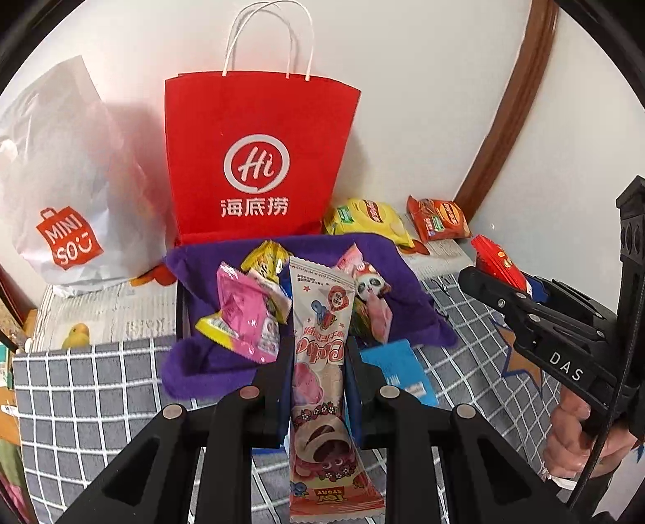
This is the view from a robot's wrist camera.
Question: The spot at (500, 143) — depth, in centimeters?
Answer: Its depth is about 48.2 centimeters.

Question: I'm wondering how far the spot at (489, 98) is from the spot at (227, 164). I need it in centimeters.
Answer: Looks like 60.4 centimeters.

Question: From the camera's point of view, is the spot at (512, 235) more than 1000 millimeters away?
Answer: No

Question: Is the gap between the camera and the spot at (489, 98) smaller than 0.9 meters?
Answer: Yes

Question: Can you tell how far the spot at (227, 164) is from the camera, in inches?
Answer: The spot at (227, 164) sits about 11.2 inches away.

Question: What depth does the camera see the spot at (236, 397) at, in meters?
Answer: Its depth is about 0.068 meters.

